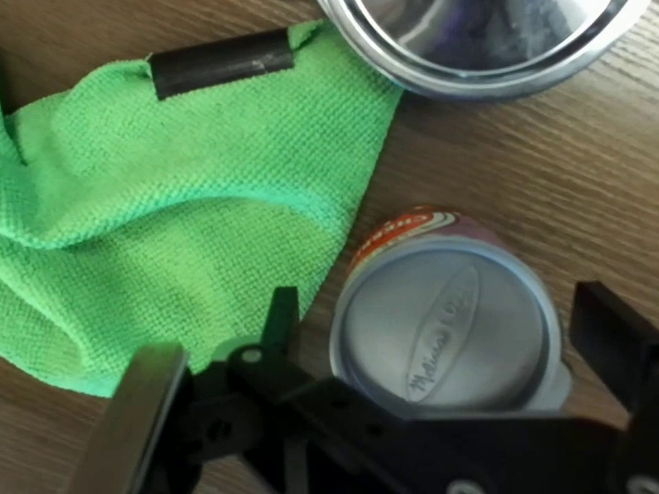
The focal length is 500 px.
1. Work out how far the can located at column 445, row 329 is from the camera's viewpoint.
0.162 metres.
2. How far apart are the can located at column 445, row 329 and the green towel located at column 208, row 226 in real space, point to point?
0.093 metres.
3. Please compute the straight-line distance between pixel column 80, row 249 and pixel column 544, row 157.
0.177 metres.
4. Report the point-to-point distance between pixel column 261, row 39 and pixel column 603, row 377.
0.155 metres.
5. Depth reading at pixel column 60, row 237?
0.180 metres.
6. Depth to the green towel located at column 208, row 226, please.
0.189 metres.
